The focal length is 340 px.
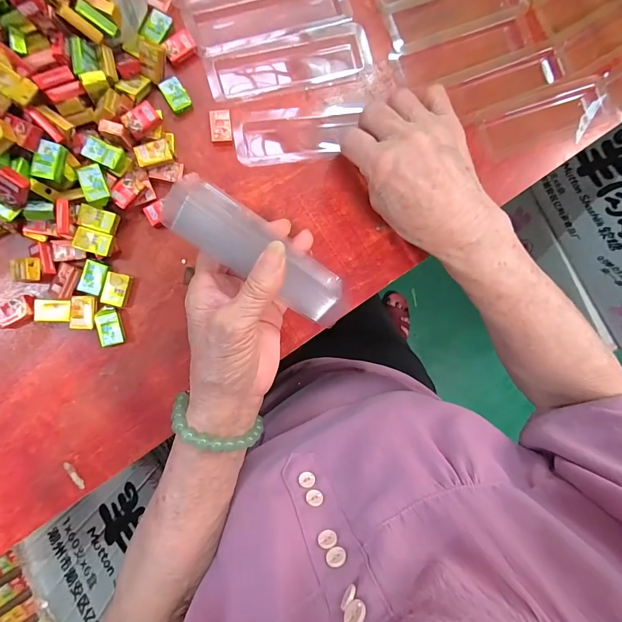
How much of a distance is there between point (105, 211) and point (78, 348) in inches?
4.29

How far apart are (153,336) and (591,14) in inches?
19.94

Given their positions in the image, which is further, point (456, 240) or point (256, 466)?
point (256, 466)

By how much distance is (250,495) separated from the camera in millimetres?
263

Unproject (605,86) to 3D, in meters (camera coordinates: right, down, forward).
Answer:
(0.286, -0.218, 0.328)

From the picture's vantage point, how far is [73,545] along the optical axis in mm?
372

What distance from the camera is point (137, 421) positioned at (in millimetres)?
269

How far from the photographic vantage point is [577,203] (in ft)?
2.123

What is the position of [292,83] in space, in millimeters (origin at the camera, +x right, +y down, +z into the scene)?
(-16, -197, 292)

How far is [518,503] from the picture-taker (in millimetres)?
206

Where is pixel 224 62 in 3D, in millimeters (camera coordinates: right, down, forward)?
(-72, -206, 279)

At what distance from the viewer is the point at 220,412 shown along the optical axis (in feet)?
0.719

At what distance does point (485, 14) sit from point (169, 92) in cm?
29.5

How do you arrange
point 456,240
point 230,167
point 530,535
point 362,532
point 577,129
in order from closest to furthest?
point 530,535 → point 362,532 → point 456,240 → point 230,167 → point 577,129

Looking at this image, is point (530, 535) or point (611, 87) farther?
point (611, 87)

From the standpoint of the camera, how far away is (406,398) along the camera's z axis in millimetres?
303

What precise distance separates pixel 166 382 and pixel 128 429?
4.6cm

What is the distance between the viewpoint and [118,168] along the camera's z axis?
251 millimetres

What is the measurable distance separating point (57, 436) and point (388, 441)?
25.7 cm

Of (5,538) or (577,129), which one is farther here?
(577,129)

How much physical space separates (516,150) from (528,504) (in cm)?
29.6

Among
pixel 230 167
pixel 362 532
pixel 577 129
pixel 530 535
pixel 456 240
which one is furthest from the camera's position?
pixel 577 129

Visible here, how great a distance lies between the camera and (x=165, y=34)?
0.272 meters
